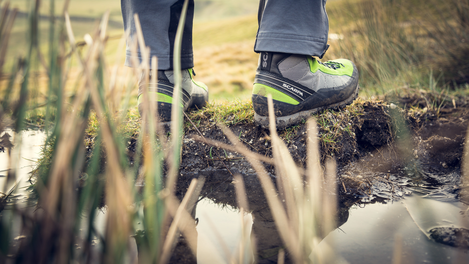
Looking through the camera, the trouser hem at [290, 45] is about 0.623 metres away.
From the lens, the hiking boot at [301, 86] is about 0.662 metres away.
